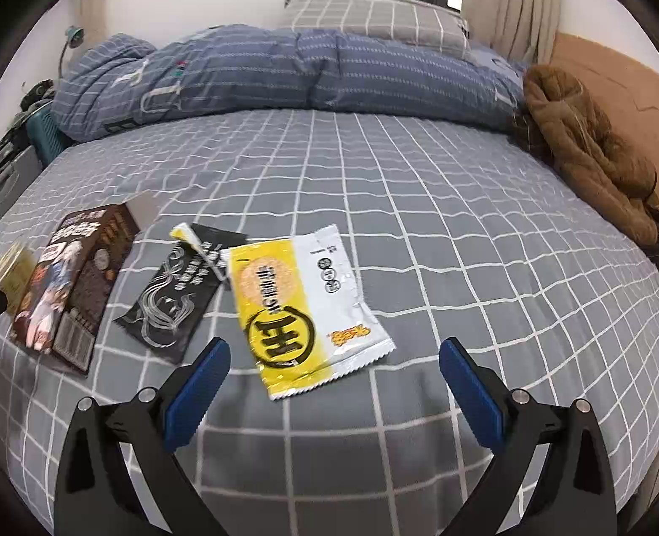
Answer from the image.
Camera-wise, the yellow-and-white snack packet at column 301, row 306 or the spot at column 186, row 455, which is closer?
the spot at column 186, row 455

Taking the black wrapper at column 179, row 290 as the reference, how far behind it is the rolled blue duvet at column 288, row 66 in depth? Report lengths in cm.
28.6cm

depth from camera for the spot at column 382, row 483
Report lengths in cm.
9.7cm

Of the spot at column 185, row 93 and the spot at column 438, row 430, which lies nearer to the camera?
the spot at column 438, row 430

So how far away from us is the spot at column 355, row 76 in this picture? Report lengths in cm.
48.5cm

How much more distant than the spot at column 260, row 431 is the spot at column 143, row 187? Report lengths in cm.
17.3cm

